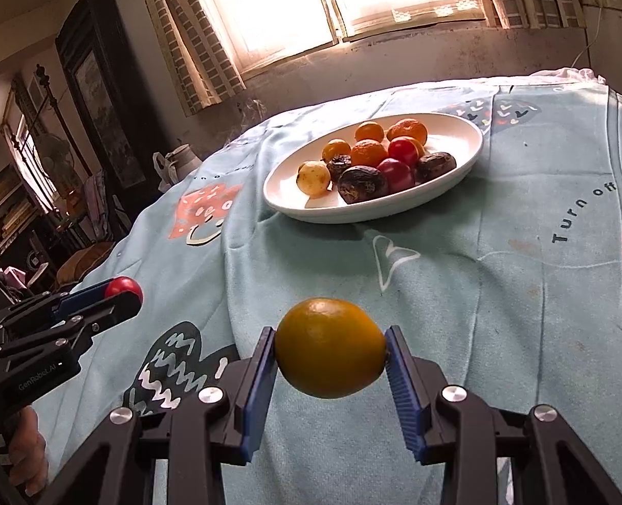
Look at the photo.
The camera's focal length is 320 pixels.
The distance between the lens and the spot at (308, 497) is 0.120 m.
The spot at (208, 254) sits 0.353 m from the camera.
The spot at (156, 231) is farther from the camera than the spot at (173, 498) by 0.424 m.
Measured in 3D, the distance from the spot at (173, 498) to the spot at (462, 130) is 0.392 m.
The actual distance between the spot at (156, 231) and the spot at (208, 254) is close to 0.178 m.
